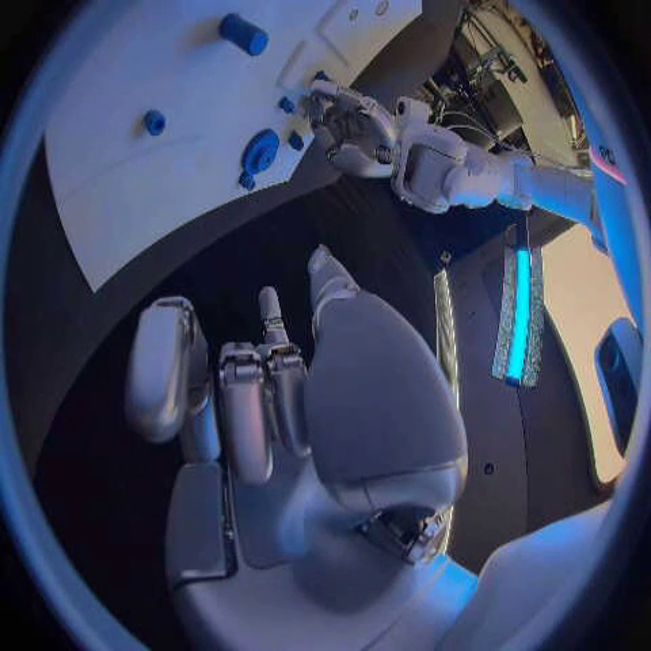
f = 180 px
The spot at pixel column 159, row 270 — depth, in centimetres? 21.9 centimetres
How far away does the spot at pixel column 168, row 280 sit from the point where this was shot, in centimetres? 25.7 centimetres
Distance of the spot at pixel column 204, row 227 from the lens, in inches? 10.4 inches
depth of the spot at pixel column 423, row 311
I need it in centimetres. 187.4 centimetres
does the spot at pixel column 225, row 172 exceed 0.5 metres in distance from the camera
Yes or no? No
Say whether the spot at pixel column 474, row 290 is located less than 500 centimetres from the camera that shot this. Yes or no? Yes
